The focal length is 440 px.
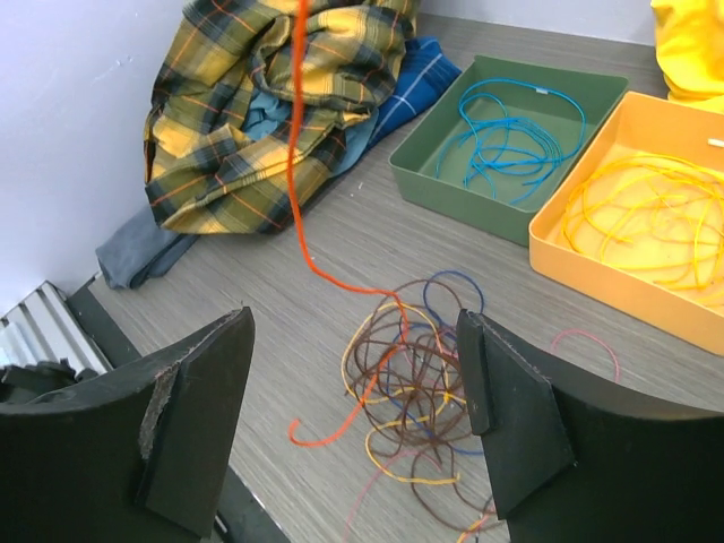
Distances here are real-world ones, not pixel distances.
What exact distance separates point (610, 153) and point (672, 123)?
0.064m

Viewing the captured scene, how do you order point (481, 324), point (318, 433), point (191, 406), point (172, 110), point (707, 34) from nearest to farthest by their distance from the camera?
point (191, 406) → point (481, 324) → point (318, 433) → point (707, 34) → point (172, 110)

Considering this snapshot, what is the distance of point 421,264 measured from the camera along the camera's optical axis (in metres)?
0.480

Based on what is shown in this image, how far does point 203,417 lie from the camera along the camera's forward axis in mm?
105

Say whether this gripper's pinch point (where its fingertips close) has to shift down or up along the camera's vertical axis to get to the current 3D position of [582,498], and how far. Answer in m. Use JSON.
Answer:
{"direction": "down", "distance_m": 0.018}

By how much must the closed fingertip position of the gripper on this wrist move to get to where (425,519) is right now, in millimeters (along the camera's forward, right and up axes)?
(196, 52, -178)

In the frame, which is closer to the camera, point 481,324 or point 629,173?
point 481,324

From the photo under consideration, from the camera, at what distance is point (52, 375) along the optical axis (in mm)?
382

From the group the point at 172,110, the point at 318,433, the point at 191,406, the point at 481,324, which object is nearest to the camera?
the point at 191,406

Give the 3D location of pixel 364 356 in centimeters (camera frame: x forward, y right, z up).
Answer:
(43.8, 0.1, -8.5)

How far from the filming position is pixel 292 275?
52.3cm

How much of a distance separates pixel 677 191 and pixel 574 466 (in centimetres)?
47.1

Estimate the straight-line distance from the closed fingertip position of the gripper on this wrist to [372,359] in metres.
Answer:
0.293

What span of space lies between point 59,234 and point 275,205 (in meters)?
0.349

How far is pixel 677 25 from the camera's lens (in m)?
0.452

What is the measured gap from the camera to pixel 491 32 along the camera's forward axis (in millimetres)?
677

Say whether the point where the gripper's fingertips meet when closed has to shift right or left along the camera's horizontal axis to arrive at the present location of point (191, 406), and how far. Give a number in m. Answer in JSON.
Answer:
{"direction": "left", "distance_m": 0.036}

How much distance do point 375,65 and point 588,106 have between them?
257mm

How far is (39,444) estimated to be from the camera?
0.053 m

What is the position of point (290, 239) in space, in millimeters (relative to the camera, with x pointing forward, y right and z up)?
(557, -92, 40)

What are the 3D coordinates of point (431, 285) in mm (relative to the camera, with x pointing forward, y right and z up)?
(461, 70, -15)

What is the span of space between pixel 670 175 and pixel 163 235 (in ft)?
1.977

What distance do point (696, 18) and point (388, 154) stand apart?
0.349 metres

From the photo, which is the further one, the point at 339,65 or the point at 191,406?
the point at 339,65

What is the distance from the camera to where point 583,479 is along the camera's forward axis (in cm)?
6.9

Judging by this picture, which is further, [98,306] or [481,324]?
[98,306]

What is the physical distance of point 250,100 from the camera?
58.9cm
